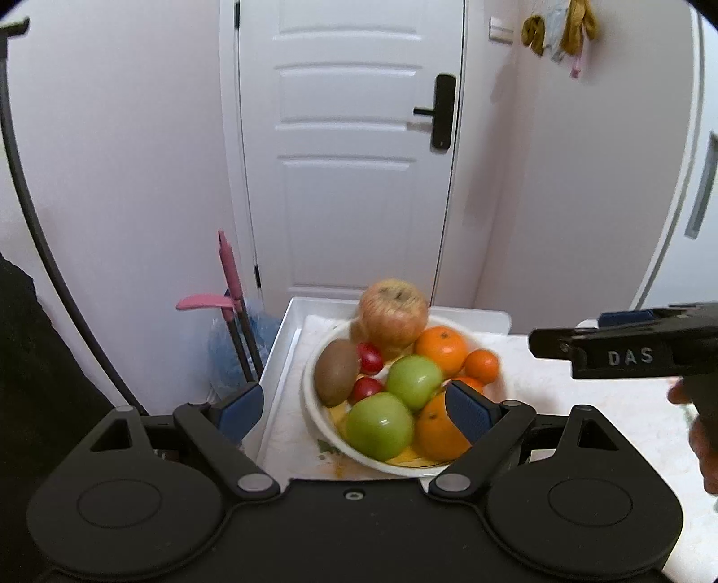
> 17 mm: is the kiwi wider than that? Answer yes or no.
yes
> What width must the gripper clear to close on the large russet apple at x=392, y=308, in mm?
67
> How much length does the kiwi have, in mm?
65
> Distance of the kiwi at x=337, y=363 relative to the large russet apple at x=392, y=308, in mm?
71
